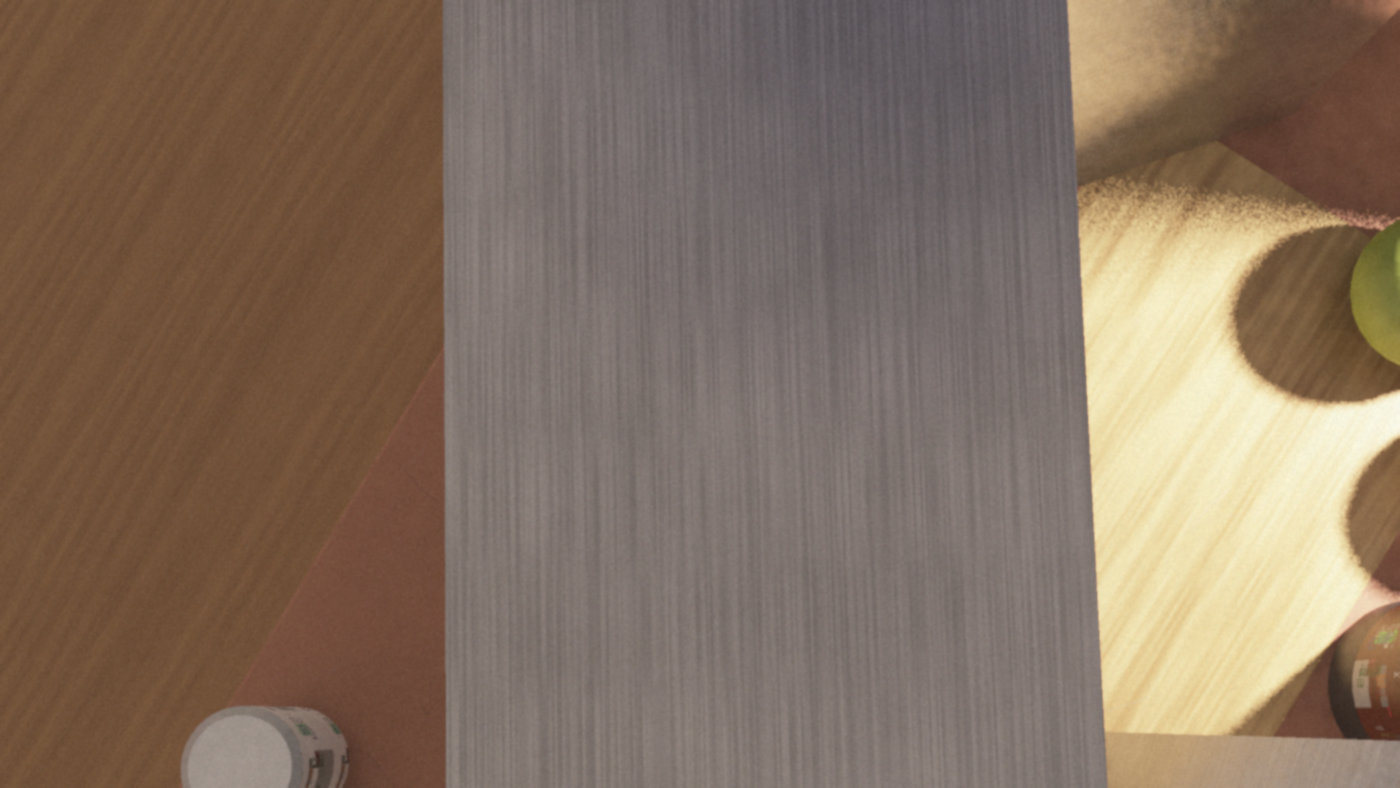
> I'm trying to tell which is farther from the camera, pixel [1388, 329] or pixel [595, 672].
pixel [1388, 329]
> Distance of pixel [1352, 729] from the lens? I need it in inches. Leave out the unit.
40.6
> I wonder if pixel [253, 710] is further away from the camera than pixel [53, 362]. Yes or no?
no
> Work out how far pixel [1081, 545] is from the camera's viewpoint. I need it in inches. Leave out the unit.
20.9
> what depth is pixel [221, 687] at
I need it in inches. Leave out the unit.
66.2
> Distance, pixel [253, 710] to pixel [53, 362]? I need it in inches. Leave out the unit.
34.7
